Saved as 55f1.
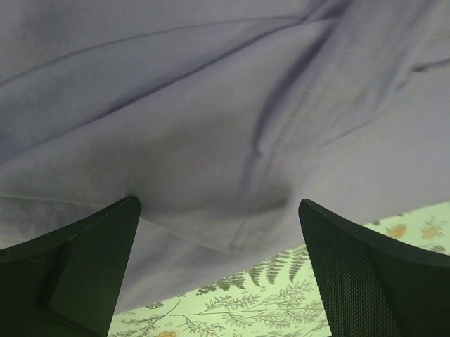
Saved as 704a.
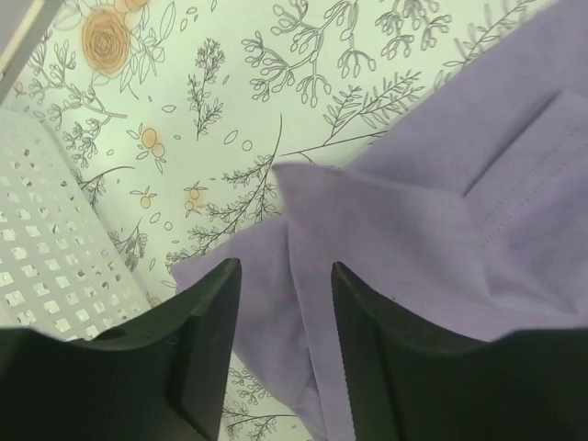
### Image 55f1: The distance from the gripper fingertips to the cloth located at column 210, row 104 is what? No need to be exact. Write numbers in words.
Two inches.

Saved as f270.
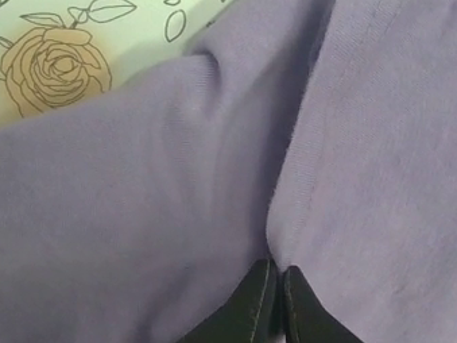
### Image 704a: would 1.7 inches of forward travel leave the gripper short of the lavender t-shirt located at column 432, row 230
Nope.

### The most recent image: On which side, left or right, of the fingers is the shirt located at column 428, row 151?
Right.

